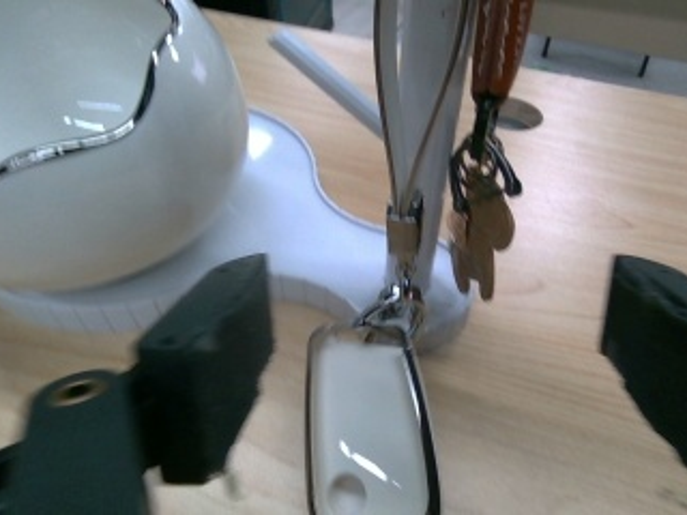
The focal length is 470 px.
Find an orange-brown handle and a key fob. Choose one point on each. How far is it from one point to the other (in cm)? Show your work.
Orange-brown handle: at (497, 71), depth ~ 12.5 cm
Key fob: at (372, 458), depth ~ 14.2 cm
Gap in the image plane ~ 11.7 cm
Depth gap = 14.2 - 12.5 = 1.7 cm
Distance = sqrt(gap in the image plane**2 + depth gap**2) = sqrt(11.7**2 + 1.7**2) = 11.8 cm
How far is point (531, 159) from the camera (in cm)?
30.1
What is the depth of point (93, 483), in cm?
4.8
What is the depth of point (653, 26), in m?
1.279
